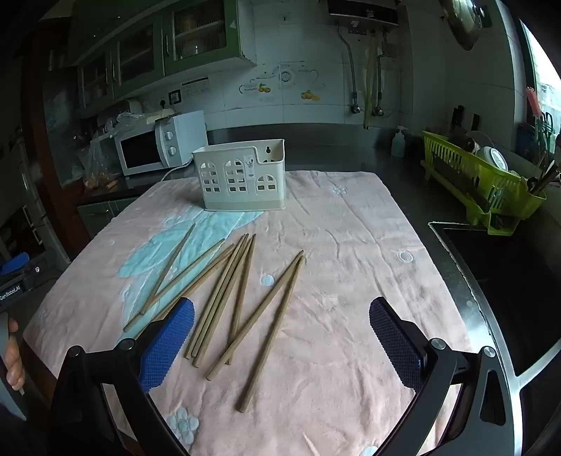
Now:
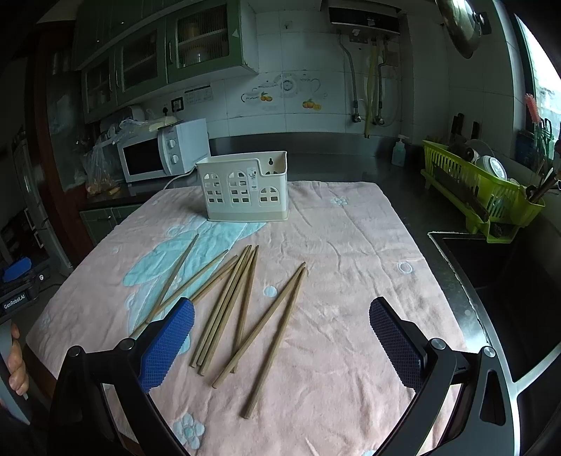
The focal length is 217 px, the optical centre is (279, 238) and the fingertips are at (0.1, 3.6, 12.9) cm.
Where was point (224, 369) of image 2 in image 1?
[219, 360]
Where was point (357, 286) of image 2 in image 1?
[356, 274]
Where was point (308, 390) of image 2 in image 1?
[305, 382]
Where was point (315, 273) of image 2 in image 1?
[313, 261]
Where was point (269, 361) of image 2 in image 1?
[265, 352]
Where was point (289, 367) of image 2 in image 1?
[286, 359]
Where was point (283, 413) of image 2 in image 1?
[279, 406]
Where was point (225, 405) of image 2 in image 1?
[219, 398]
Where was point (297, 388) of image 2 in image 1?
[295, 381]
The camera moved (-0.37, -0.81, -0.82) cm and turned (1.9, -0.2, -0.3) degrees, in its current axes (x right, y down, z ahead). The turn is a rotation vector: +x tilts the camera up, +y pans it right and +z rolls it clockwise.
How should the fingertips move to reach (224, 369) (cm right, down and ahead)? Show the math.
Match in image 1: (219, 360)
Lens distortion: too large to triangulate
Depth by eye ~ 20.5 cm
Right of the camera ~ -6.1 cm
Down from the camera ~ 14.6 cm
Offset = (right, down, depth) - fingertips = (-6.1, 14.6, 20.5) - (0.1, 3.6, 12.9) = (-6.2, 11.0, 7.6) cm
Is that point where the fingertips would close? no
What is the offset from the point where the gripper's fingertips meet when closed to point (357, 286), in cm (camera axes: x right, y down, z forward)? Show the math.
Match in image 1: (356, 274)
Lens distortion: small
With the camera's turn undone = (356, 274) rotated by (-1.9, 0.2, 0.3) degrees = (357, 282)
Disparity in y = 282 - 286 = -4 px, too small to triangulate
Depth by eye ~ 30.8 cm
Right of the camera ~ 11.8 cm
Down from the camera ~ 7.2 cm
Offset = (right, down, depth) - fingertips = (11.8, 7.2, 30.8) - (0.1, 3.6, 12.9) = (11.7, 3.6, 17.9) cm
Is that point where the fingertips would close? no
